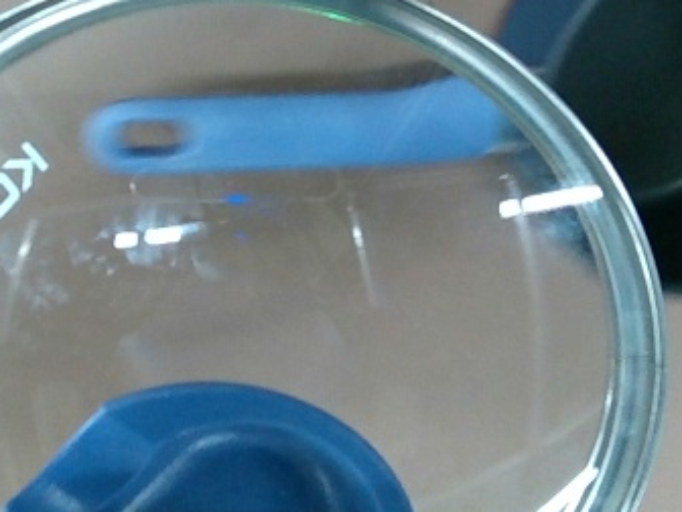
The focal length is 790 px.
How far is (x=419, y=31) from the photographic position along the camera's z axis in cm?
16.8

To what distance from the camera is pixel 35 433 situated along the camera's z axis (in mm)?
226

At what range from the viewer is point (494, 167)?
0.337 m

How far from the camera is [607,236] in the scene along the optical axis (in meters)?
0.191

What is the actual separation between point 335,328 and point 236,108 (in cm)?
13.6

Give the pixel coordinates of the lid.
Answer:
[232, 275]

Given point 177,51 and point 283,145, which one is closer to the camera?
point 283,145

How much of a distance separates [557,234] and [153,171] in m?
0.164

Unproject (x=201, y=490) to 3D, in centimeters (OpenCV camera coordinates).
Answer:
(-1.9, 3.2, 11.1)

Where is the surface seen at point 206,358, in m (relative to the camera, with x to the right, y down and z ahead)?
(-0.061, 0.046, 0.357)

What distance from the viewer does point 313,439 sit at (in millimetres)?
116

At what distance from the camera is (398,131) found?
1.020ft

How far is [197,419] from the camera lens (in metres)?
0.116

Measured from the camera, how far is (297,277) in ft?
1.219

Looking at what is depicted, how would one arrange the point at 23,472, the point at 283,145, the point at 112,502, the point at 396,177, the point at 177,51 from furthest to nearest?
the point at 177,51, the point at 396,177, the point at 283,145, the point at 23,472, the point at 112,502

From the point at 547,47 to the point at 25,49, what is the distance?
0.219m

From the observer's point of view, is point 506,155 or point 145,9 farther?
point 506,155

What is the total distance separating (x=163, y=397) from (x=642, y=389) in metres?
0.133
